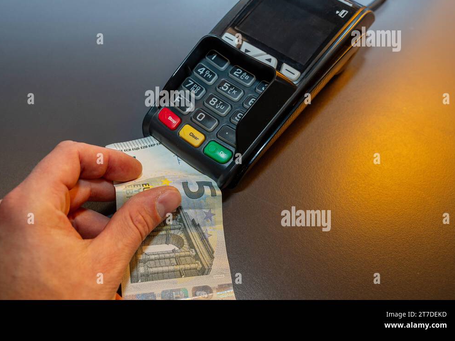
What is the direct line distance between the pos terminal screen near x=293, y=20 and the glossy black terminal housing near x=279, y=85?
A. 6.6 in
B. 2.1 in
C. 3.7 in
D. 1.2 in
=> B
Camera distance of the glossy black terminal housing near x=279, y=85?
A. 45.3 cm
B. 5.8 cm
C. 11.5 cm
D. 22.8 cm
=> A
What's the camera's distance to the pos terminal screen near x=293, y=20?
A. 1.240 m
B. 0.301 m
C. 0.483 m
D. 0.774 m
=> C
